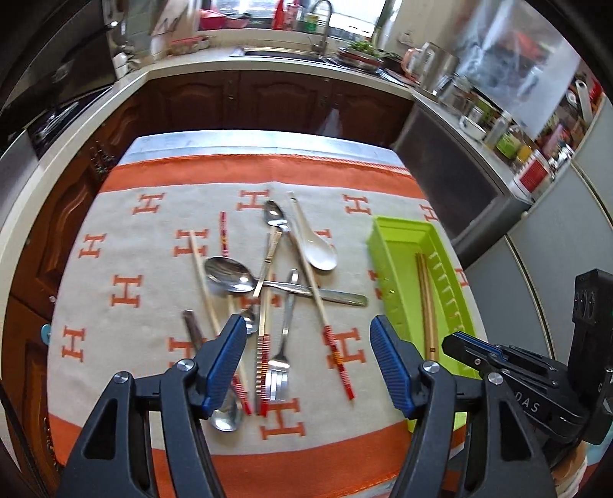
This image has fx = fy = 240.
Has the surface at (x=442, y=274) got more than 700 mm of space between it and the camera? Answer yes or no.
No.

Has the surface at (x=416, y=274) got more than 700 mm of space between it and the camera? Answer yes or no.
No.

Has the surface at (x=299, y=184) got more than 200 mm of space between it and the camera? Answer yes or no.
Yes.

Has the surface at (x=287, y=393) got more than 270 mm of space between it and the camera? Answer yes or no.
No.

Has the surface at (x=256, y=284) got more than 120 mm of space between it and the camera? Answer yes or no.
Yes.

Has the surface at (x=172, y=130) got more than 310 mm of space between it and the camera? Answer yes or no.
Yes.

